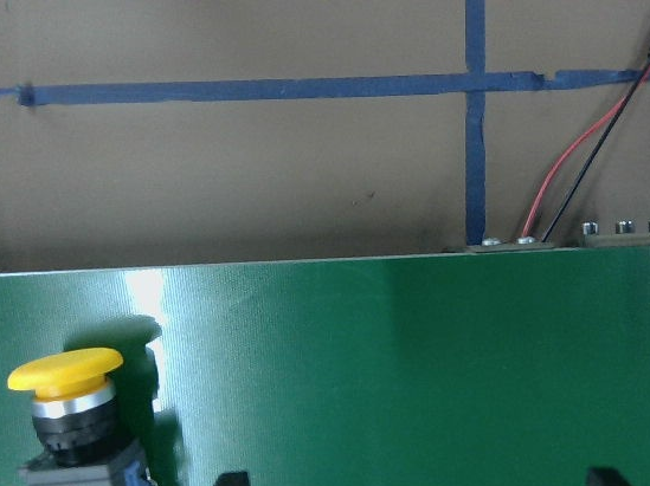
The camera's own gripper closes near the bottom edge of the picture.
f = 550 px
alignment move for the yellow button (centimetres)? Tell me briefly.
13.0 centimeters to the left and 1.6 centimeters up, roughly.
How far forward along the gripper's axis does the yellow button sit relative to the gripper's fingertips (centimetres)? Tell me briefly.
5.3 centimeters ahead.
